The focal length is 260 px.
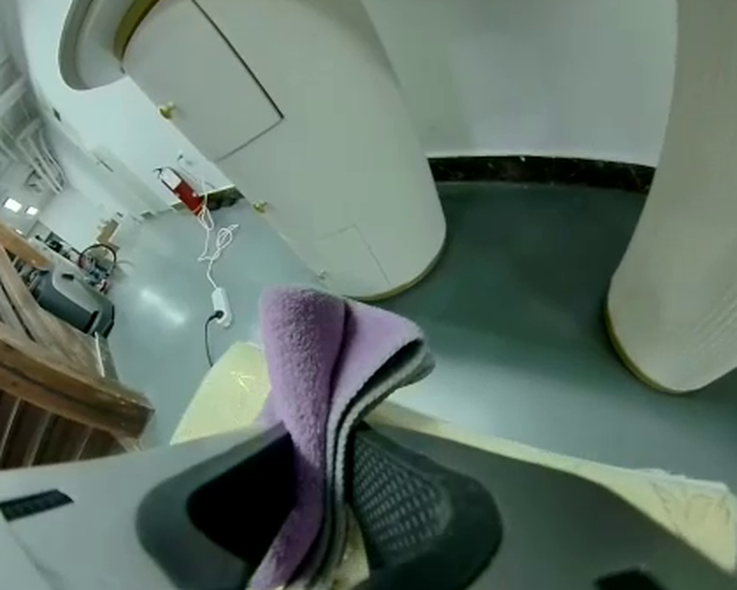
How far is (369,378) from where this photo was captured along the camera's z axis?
0.318 feet

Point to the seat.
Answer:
(671, 501)

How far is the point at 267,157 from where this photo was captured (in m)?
0.33

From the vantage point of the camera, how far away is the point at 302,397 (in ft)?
0.29

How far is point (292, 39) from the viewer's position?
226mm

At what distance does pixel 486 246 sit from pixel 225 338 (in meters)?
0.85

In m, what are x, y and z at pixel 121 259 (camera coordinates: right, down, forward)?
(-2.997, -0.432, 2.379)

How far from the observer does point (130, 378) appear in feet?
3.15

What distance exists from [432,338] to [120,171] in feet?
10.76

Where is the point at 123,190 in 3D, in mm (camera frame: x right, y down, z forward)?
(-3122, -1371, 2389)

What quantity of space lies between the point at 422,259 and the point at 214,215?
4.933 ft

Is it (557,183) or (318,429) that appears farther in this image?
(557,183)

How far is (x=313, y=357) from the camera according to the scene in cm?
9.3

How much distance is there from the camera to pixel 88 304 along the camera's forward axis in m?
1.28

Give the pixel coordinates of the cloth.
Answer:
[314,397]

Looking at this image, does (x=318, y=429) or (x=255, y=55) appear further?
(x=255, y=55)

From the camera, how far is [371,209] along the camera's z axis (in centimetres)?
44.8

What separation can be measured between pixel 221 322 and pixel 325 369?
0.90 metres

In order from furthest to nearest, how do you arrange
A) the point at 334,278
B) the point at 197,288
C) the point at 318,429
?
the point at 197,288 > the point at 334,278 > the point at 318,429
